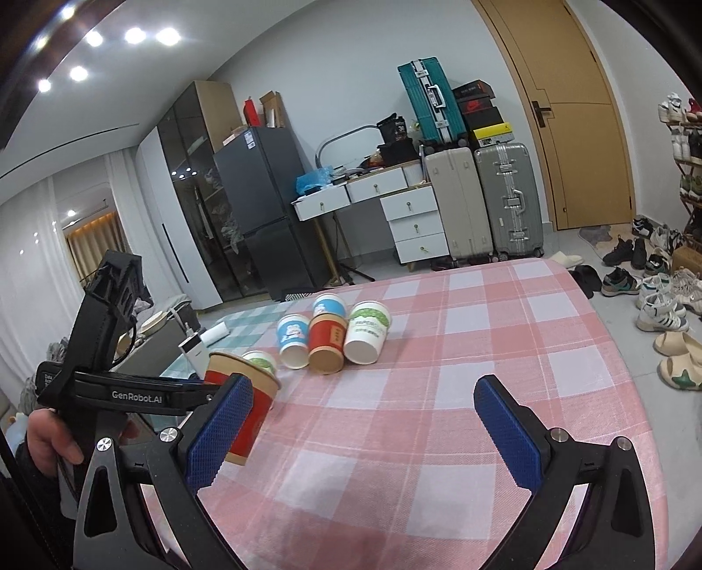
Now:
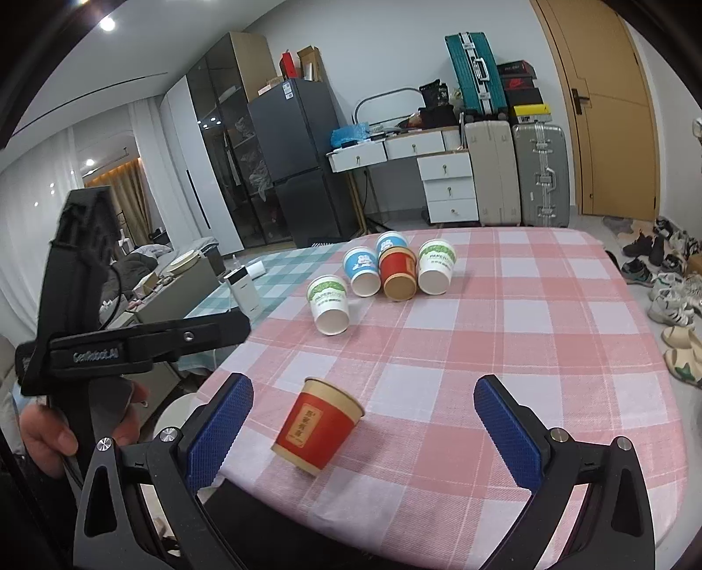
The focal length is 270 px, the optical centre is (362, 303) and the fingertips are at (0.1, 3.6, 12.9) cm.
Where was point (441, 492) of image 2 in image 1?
out of view
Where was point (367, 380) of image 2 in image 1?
[281, 468]
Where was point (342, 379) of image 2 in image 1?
[260, 463]
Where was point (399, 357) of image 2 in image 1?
[315, 442]
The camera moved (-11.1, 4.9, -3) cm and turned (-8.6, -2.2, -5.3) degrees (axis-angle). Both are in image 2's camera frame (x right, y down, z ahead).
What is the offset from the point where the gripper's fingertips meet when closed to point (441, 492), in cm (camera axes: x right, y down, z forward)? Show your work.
In image 1: out of view, so can't triangulate
Estimated depth ≈ 19.2 cm
Right of the camera ≈ 7.1 cm
Down from the camera ≈ 17.1 cm
Offset = (right, down, depth) − fingertips = (7.1, 17.1, 19.2) − (0.1, 3.6, 12.9) = (7.0, 13.5, 6.3) cm
Would the fingertips close on that exact spot? no
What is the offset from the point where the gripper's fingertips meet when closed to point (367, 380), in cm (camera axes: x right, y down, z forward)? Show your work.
In image 1: (281, 468)
Lens distortion: too large to triangulate
Estimated depth ≈ 33.8 cm
Right of the camera ≈ 0.6 cm
Down from the camera ≈ 10.0 cm
Offset = (right, down, depth) − fingertips = (0.6, 10.0, 33.8) − (0.1, 3.6, 12.9) = (0.5, 6.4, 20.9) cm
Would the fingertips close on that exact spot? no
